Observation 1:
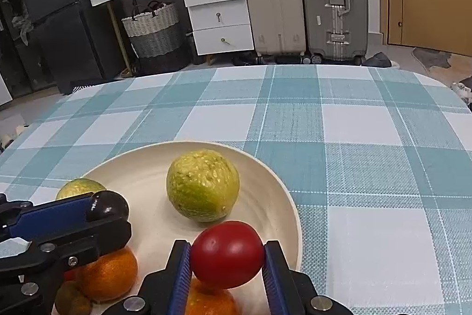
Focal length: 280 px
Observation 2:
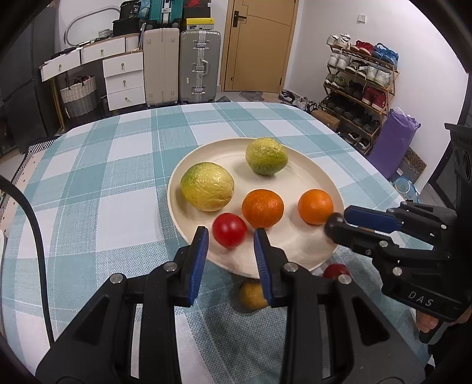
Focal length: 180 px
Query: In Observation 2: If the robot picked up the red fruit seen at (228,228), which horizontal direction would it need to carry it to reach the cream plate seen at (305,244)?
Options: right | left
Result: right
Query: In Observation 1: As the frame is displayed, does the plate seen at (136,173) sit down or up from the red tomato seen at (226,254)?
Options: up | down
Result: up
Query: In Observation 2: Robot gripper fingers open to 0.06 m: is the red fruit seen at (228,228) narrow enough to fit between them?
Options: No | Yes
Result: Yes
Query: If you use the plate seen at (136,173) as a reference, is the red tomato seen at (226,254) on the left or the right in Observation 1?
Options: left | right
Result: right
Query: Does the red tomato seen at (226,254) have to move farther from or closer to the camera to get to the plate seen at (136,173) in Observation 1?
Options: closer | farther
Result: farther
